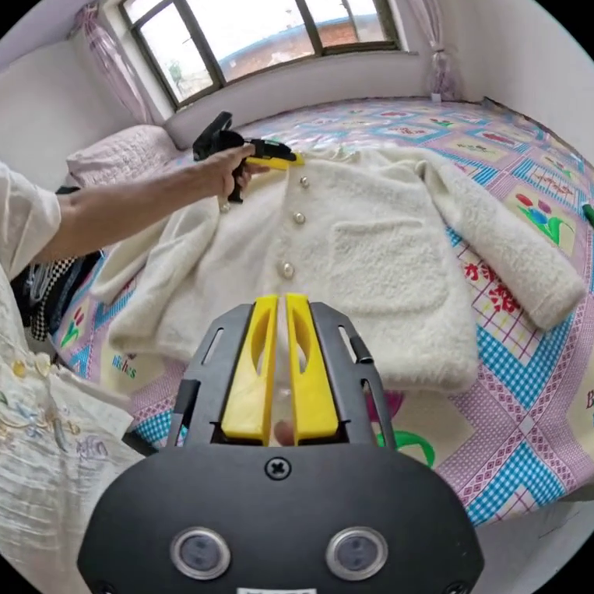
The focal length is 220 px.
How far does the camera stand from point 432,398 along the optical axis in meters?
0.18

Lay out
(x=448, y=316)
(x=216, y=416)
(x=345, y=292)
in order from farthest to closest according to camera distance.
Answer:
(x=345, y=292), (x=448, y=316), (x=216, y=416)

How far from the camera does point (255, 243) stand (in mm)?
361

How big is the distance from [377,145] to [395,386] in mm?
683

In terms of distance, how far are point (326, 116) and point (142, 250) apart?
1.17 metres

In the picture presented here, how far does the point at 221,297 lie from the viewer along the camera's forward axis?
0.31 m

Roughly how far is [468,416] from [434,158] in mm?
407

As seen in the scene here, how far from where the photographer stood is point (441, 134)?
558mm

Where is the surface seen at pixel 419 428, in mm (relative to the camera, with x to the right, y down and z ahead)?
(122, 128, 173)

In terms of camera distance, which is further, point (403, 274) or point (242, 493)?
point (403, 274)

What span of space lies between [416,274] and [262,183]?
439 mm

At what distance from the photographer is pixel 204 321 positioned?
0.970ft

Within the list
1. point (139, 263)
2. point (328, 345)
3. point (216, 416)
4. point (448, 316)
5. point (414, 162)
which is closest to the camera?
point (216, 416)

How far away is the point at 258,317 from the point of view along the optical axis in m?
0.10

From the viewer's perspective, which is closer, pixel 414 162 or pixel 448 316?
pixel 448 316

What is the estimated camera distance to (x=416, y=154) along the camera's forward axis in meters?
0.35

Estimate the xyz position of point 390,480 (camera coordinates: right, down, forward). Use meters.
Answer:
(0.024, 0.045, 0.040)

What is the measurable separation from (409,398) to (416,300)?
106mm

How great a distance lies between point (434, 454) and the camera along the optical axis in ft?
0.51

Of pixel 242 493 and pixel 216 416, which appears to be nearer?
pixel 242 493

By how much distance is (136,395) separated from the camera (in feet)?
0.89

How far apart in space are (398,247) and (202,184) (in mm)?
297

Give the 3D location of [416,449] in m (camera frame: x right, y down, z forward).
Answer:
(0.118, 0.146, 0.164)
